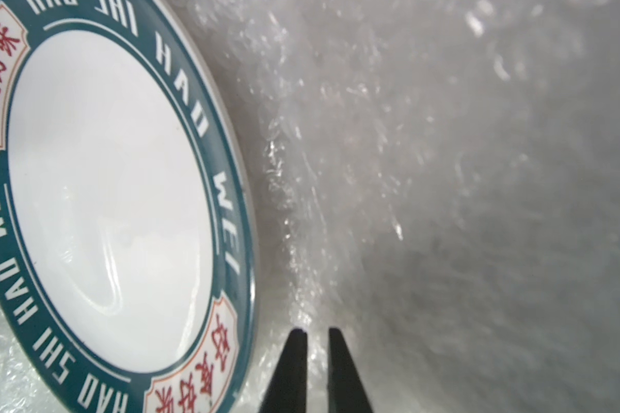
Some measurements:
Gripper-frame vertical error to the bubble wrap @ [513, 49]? Up by 0.074 meters.
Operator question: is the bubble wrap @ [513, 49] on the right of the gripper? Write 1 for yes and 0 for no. 1
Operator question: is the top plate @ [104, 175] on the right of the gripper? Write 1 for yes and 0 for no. 0
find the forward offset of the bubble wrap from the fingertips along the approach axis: 0.012 meters.
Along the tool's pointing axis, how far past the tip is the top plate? 0.061 meters.
